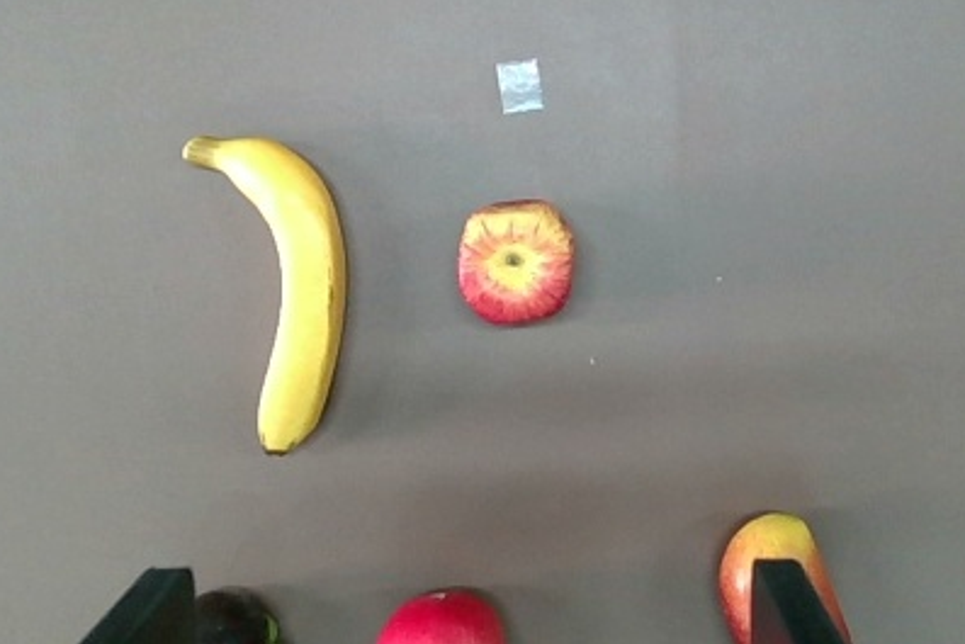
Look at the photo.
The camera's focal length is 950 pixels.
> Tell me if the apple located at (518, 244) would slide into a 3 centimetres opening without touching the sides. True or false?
False
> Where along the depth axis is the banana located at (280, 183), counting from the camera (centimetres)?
Roughly 53.6 centimetres.
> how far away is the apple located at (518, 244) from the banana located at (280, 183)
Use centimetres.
approx 14.5 centimetres
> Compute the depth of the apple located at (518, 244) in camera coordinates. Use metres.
About 0.501 metres from the camera.
